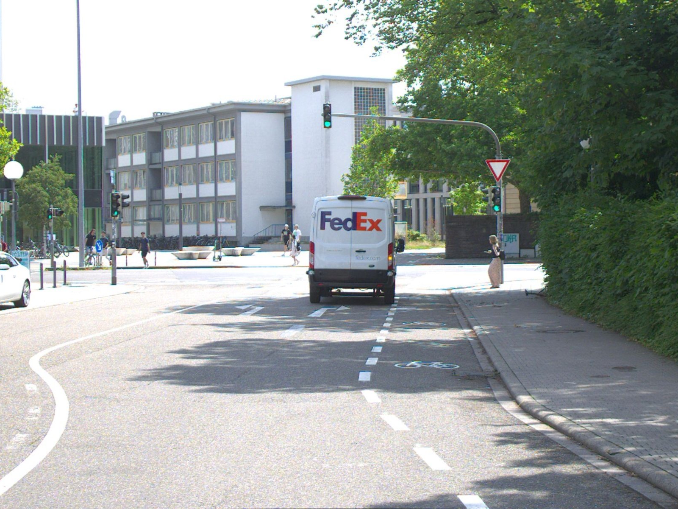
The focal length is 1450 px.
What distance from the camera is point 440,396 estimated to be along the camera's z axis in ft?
46.5

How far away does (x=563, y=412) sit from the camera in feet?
40.4

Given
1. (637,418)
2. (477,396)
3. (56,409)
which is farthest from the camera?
(477,396)

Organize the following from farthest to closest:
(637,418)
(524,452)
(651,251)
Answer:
(651,251) → (637,418) → (524,452)

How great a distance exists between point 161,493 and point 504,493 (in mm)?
2063

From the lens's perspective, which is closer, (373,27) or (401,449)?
(401,449)

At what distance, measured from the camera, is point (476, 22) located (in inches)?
1316

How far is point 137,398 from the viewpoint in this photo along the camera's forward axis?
1390cm

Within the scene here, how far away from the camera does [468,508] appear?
8.16 m

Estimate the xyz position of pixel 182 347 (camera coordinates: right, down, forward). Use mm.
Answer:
(-2183, 1287, 20313)

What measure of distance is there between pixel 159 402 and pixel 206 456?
3469mm

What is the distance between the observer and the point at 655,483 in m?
9.00

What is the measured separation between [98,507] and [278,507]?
1014mm

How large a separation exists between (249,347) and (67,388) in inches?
232

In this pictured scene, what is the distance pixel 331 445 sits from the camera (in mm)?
10687

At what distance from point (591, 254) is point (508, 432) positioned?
1711 centimetres

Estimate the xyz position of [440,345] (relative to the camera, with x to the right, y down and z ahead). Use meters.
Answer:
(1.48, 1.31, 21.21)

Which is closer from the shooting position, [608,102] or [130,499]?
[130,499]

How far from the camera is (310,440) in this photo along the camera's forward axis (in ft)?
36.2

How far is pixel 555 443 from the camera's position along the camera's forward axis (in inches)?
431

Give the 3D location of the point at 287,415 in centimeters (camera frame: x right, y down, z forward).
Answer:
(-44, 137, 1243)

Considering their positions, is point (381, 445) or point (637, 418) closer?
point (381, 445)

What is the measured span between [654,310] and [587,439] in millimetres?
10076
